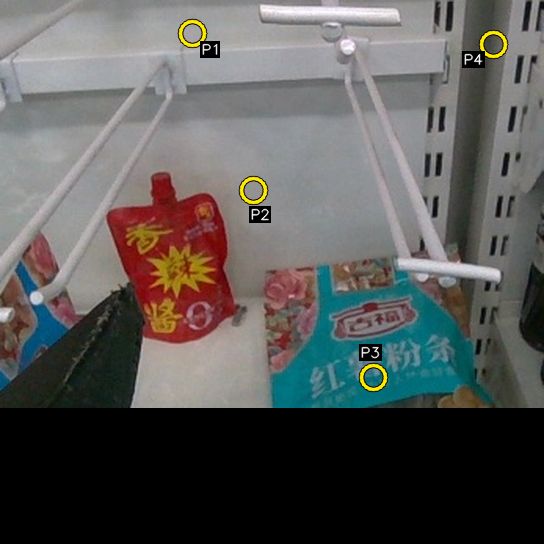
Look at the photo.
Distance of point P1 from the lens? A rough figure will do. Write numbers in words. fifty-two centimetres
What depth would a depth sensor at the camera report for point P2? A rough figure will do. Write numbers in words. sixty-two centimetres
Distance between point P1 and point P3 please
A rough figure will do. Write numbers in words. thirty-two centimetres
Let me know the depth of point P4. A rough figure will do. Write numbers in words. fifty-six centimetres
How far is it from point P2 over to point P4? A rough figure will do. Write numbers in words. twenty-seven centimetres
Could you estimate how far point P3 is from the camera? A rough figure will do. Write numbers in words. fifty-one centimetres
